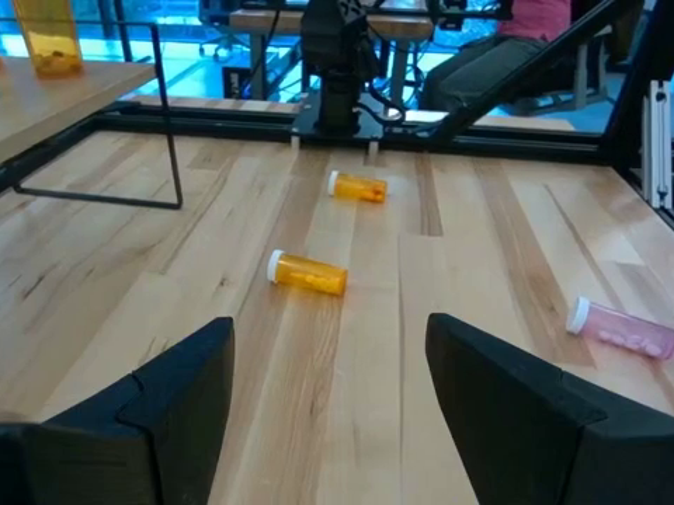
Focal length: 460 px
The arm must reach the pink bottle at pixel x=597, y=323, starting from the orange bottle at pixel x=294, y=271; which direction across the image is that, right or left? Right.
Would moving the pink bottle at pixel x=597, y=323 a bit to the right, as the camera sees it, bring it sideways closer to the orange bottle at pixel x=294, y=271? No.
